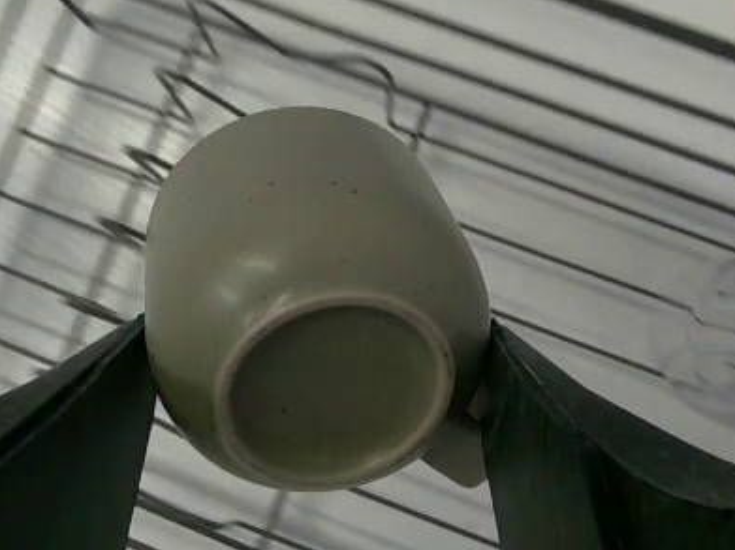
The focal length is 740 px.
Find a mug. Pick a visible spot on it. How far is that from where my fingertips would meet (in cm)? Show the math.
Where the fingertips would meet: at (315, 340), depth ≈ 14.9 cm
Mug: at (316, 303), depth ≈ 11.3 cm
Ahead = object depth - fingertip depth = 11.3 - 14.9 = -3.6 cm
Right of the fingertips ≈ 0.1 cm
Down from the fingertips ≈ -1.0 cm
Distance = √(ahead² + right² + down²) = √((-3.6)² + 0.1² + (-1.0)²) = 3.7 cm
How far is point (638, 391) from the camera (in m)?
0.327
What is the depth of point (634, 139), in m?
0.338
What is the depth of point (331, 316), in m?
0.117
